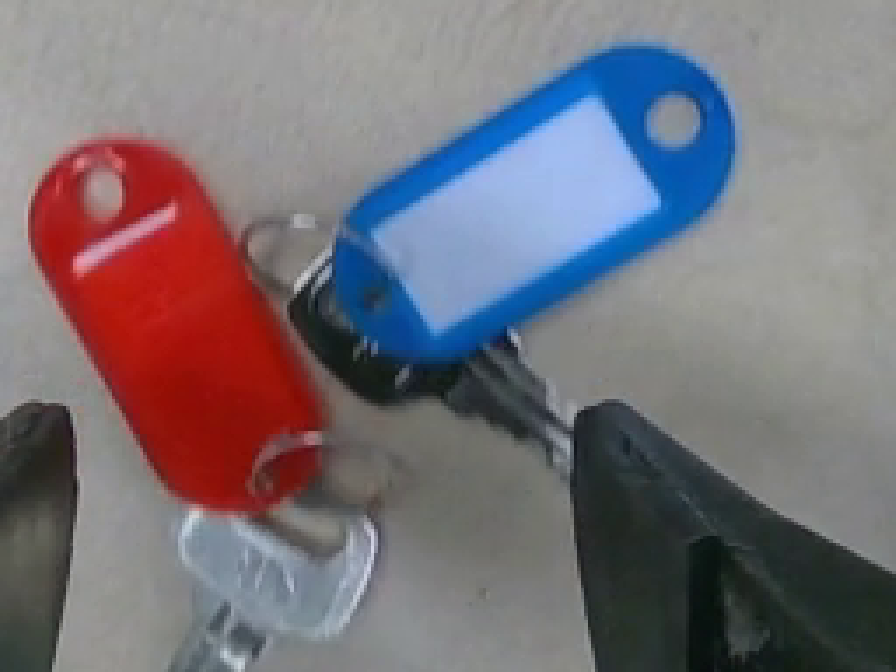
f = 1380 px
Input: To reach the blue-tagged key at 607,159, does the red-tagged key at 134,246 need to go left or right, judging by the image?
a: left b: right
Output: b
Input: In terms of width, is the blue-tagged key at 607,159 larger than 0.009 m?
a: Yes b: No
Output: a
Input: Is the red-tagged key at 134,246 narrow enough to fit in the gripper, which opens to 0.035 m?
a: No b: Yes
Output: b
